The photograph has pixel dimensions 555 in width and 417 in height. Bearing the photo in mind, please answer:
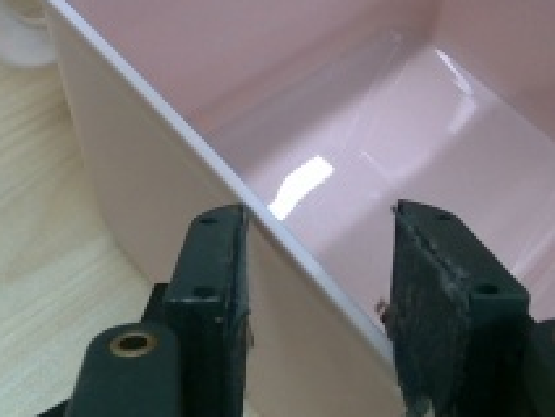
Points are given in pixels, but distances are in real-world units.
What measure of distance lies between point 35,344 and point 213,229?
0.145 m

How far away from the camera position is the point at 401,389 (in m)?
0.086

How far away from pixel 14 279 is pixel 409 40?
0.226 meters

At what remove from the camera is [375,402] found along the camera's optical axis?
0.100 m

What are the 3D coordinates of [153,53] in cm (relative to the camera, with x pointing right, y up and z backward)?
(-4.4, 5.5, -20.2)

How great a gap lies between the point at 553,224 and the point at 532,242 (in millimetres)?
16

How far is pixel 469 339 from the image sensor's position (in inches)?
2.81

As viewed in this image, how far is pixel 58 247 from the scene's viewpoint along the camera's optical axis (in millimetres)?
224

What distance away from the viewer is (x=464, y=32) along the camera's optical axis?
289 mm

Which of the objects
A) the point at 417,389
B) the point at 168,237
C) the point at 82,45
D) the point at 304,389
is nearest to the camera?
the point at 417,389

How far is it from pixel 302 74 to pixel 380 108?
0.137 ft

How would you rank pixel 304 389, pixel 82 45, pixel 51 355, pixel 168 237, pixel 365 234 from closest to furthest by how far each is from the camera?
pixel 82 45, pixel 304 389, pixel 168 237, pixel 51 355, pixel 365 234

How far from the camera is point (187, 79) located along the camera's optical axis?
0.224 meters

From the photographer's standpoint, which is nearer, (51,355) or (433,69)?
(51,355)

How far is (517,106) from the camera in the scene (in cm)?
28.9

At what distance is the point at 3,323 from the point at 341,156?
155 mm

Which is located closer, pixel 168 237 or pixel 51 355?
pixel 168 237

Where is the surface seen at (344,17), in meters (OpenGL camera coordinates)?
(0.032, 0.091, -0.271)

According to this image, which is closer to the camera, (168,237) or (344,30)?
(168,237)

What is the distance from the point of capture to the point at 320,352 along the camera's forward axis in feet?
0.360

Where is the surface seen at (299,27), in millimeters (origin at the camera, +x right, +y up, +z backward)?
(10, 80, -252)

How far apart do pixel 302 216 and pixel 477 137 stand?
10.3 centimetres

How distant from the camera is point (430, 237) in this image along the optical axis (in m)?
0.086
